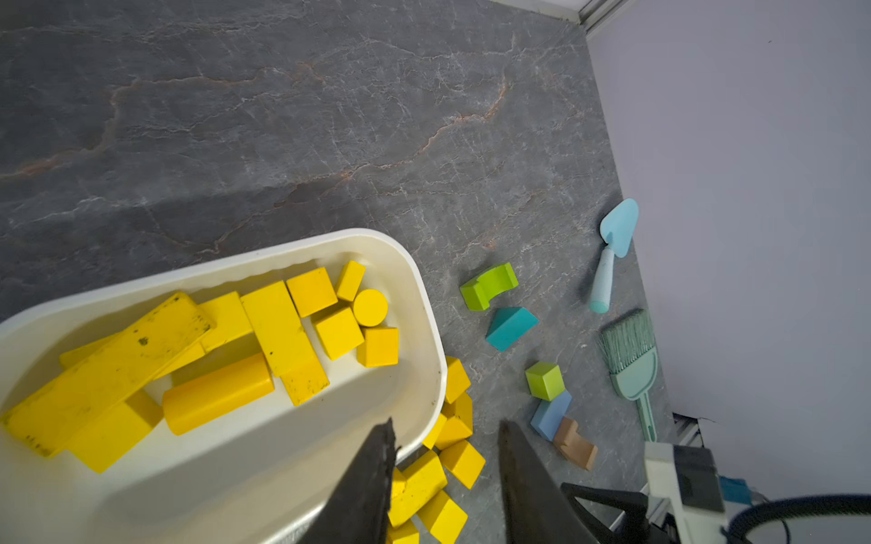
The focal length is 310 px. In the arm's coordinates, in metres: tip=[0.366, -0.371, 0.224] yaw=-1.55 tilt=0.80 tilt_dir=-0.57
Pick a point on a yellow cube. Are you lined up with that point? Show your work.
Yellow cube: at (313, 293)
Going straight down, the gripper lands at: (324, 365)
Offset right in the image: about -0.017 m
Offset up in the image: about 0.055 m
Image right, in the arm's axes = (cos(yaw), sin(yaw)) = (cos(-1.55), sin(-1.55)) = (0.021, -1.000)
Image up, in the arm's axes = (-sin(yaw), cos(yaw)) = (1.000, 0.021)
Move = offset right * image right + offset up * image up = -0.017 * (0.021, -1.000) + 0.055 * (1.000, 0.021) = (0.055, 0.018) m
Target = tip + move = (0.366, -0.371) + (0.055, 0.018) = (0.421, -0.353) m
Length of the move = sqrt(0.055^2 + 0.018^2) = 0.058 m
Lined up (within 0.02 m)? 0.058 >= 0.02, so no
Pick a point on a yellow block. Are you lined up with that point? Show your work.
Yellow block: at (98, 384)
Going straight down, the gripper lands at: (324, 365)
Offset right in the image: about -0.126 m
Offset up in the image: about 0.003 m
Image right, in the arm's axes = (cos(yaw), sin(yaw)) = (cos(-1.55), sin(-1.55)) = (0.021, -1.000)
Image up, in the arm's axes = (-sin(yaw), cos(yaw)) = (1.000, 0.021)
Move = offset right * image right + offset up * image up = -0.126 * (0.021, -1.000) + 0.003 * (1.000, 0.021) = (0.000, 0.126) m
Target = tip + move = (0.366, -0.371) + (0.000, 0.126) = (0.366, -0.245) m
Length of the move = sqrt(0.000^2 + 0.126^2) = 0.126 m
Lined up (within 0.02 m)? 0.126 >= 0.02, so no
